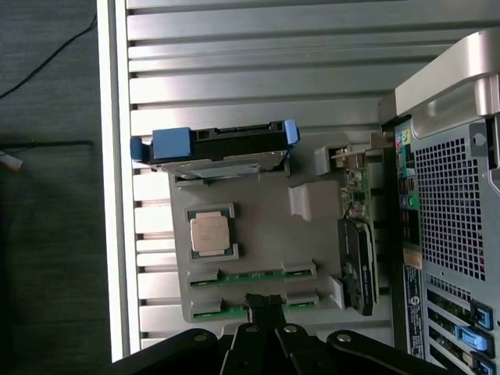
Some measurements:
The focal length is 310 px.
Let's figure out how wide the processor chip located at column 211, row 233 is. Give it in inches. I'd estimate 1.8 inches.
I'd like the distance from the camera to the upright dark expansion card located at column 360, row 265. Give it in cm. About 29.0 centimetres.
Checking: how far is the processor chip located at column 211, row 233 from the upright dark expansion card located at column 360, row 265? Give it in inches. 6.4 inches
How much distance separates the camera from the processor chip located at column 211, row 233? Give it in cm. Approximately 35.2 centimetres.
